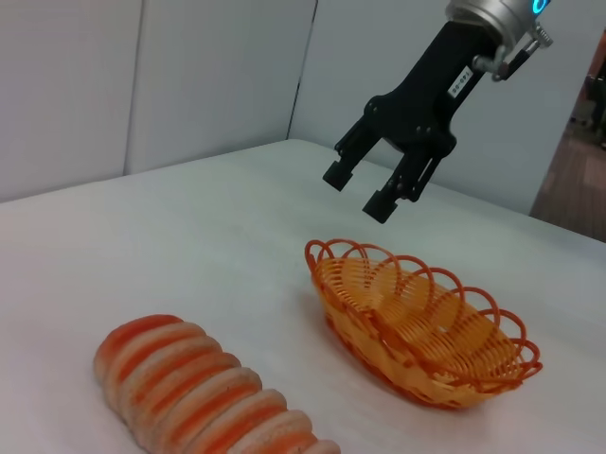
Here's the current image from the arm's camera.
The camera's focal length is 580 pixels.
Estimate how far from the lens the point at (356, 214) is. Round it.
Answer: around 63 centimeters
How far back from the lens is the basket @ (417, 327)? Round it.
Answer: around 41 centimeters
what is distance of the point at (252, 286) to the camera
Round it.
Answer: around 43 centimeters
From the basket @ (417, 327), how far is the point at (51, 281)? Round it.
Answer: around 25 centimeters
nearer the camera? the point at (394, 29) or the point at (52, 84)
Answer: the point at (52, 84)
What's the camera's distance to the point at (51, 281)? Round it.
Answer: around 38 centimeters
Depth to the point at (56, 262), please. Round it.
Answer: around 40 centimeters
